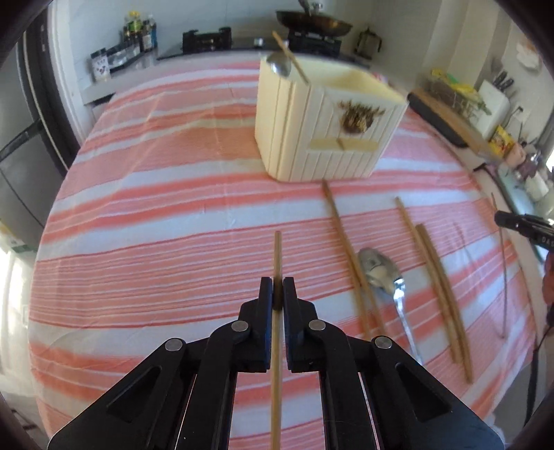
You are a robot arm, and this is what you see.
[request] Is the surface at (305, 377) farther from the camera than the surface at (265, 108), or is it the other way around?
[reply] The surface at (265, 108) lies farther out.
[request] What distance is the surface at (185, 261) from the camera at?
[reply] The surface at (185, 261) sits about 0.184 meters away.
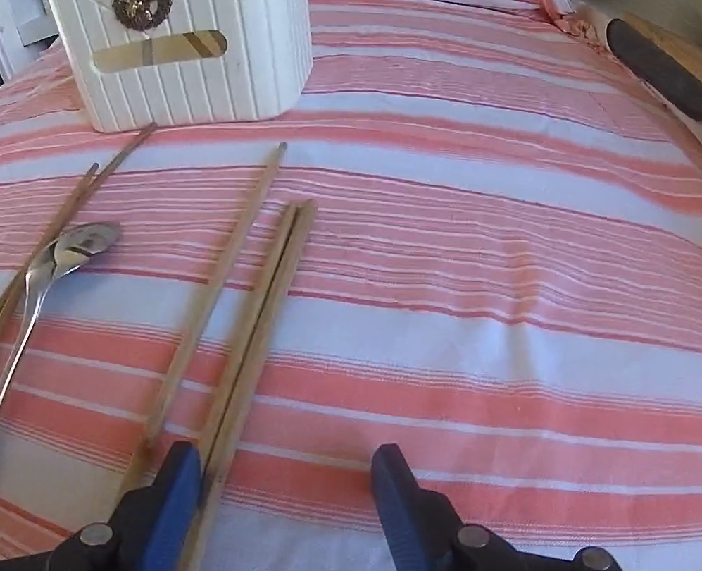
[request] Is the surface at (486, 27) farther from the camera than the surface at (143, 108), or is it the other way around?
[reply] The surface at (486, 27) lies farther out.
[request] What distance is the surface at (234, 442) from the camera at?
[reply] The surface at (234, 442) sits about 0.124 meters away.
